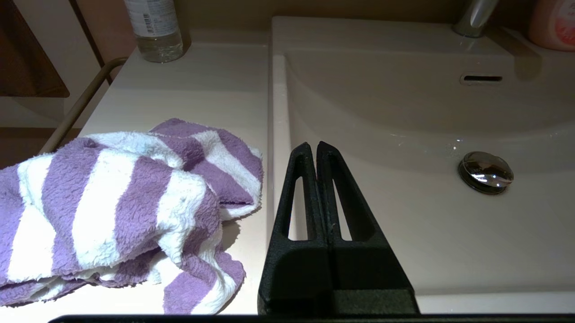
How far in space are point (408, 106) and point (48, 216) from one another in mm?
438

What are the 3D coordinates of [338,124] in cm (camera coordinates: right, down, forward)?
(7.2, -5.9, 42.0)

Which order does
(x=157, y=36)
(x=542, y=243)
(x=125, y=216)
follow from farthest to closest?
(x=157, y=36)
(x=542, y=243)
(x=125, y=216)

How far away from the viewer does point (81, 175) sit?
0.630 ft

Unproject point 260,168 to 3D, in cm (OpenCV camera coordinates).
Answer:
(-2.7, 0.3, 29.0)

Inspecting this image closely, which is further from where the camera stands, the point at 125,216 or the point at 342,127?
the point at 342,127

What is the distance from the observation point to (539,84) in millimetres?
433

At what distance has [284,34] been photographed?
0.415 meters

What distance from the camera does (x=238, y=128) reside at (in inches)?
13.77

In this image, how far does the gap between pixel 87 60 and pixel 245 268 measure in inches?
20.17

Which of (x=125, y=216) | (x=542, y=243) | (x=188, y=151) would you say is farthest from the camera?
(x=542, y=243)

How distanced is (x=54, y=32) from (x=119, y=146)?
40.0cm

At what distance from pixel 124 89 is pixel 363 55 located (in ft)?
1.075

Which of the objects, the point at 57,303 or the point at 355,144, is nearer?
the point at 57,303

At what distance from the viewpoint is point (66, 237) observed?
0.176 meters

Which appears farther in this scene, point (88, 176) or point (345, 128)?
point (345, 128)

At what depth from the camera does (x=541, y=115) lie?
454mm

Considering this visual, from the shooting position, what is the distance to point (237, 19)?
47.8 centimetres

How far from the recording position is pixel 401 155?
406 millimetres

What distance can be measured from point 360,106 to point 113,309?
37.7 centimetres

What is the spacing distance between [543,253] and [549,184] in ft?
0.403

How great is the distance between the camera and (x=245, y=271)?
0.753 ft

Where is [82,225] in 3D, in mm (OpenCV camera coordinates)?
(-124, 36, 176)
